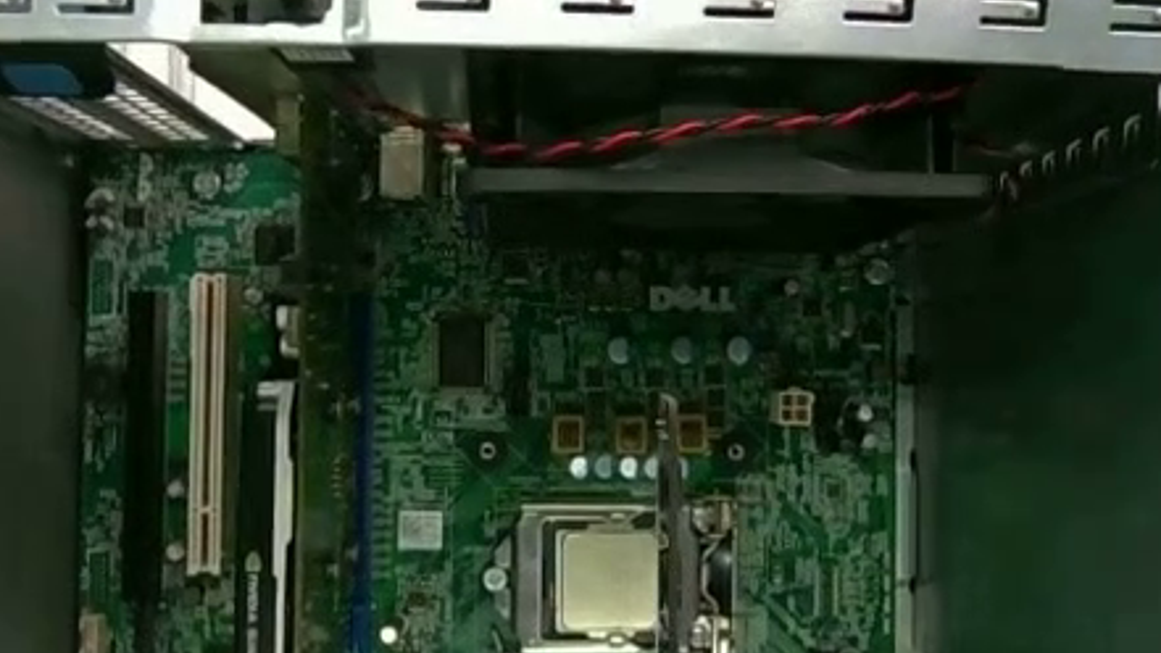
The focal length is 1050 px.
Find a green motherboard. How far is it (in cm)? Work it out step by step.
Location: (433, 396)
Edge pixels: (85, 518), (893, 518)
Span in pixels = 893 − 85 = 808 px
Real span ≈ 24.2 cm
Distance from the camera = focal length × real span / span in pixels = 1050 × 24.2 / 808 = 31.4 cm
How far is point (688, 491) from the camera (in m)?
0.315
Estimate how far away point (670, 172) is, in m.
0.174
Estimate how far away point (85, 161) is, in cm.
30.8
